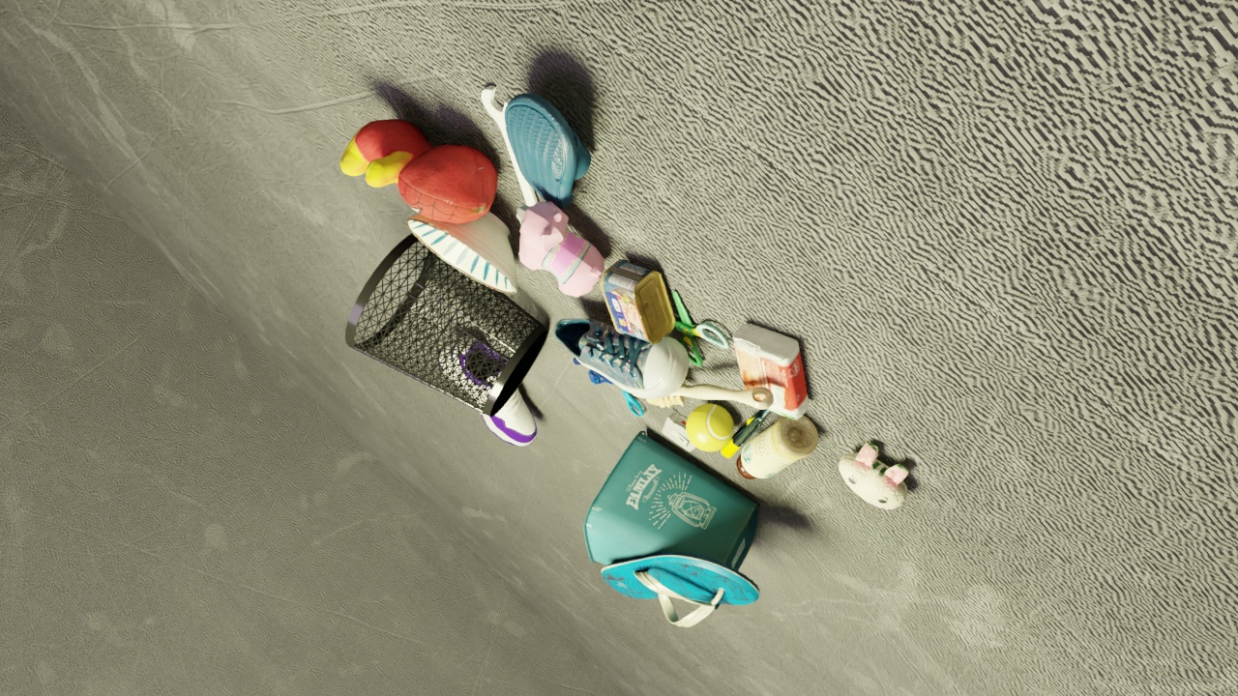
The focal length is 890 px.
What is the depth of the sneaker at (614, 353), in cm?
116.9
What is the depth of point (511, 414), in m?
1.562
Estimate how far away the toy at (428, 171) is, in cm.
114.1
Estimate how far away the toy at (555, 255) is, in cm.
108.0
